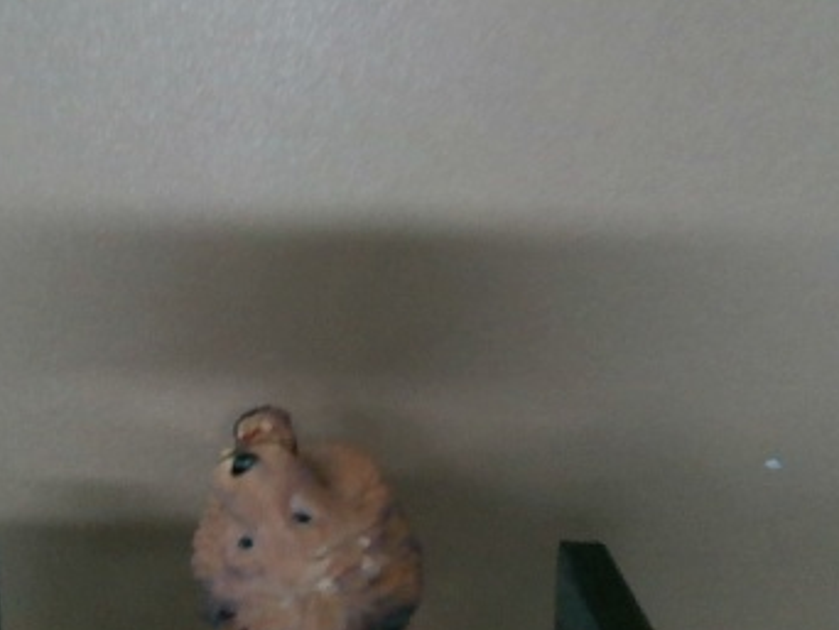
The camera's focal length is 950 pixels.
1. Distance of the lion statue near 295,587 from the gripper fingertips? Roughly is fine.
around 0.04 m
